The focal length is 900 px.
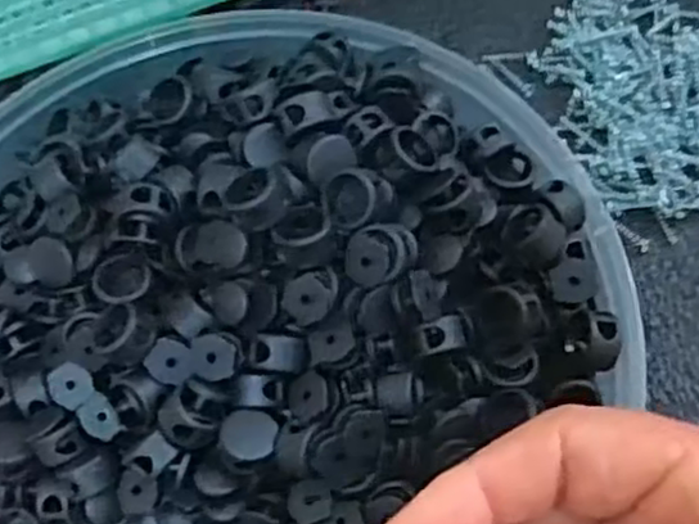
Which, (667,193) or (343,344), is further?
(667,193)

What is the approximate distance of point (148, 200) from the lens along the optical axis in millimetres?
265

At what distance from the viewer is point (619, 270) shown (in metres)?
0.26

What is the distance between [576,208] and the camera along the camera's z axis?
0.26m

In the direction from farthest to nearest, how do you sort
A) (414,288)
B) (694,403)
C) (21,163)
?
1. (21,163)
2. (694,403)
3. (414,288)

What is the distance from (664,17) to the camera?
1.065 ft

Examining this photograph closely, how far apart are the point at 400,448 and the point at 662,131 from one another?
0.469 feet

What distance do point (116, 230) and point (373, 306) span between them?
0.275ft

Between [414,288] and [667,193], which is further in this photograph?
[667,193]

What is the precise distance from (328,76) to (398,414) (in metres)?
0.11

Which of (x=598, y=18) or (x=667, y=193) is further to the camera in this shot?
(x=598, y=18)

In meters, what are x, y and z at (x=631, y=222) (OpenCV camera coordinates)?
(0.095, -0.013, 0.299)

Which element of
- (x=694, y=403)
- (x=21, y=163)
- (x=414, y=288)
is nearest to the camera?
(x=414, y=288)

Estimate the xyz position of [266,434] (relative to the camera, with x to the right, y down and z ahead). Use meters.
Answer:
(-0.023, 0.049, 0.251)

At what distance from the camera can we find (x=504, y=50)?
335 millimetres

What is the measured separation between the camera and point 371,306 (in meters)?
0.24

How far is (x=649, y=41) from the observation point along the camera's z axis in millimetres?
317

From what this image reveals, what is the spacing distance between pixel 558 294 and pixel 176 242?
0.11 m

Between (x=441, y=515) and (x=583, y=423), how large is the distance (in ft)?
0.12

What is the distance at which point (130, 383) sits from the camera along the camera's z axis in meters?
0.26

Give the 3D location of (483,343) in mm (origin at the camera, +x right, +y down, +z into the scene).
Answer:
(39, 24, 254)

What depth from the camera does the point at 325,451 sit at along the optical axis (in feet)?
0.80

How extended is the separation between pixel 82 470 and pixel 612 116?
20.6cm
